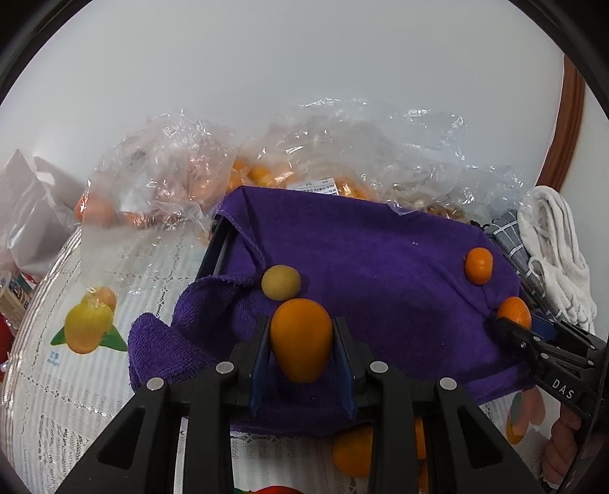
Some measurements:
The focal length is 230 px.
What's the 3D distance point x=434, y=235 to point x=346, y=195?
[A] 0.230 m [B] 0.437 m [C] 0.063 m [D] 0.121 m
D
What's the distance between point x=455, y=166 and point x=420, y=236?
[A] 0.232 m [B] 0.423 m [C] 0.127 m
C
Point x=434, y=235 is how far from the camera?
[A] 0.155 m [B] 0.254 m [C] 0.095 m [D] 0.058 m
B
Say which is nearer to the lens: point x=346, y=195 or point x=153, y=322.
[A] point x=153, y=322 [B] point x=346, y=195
A
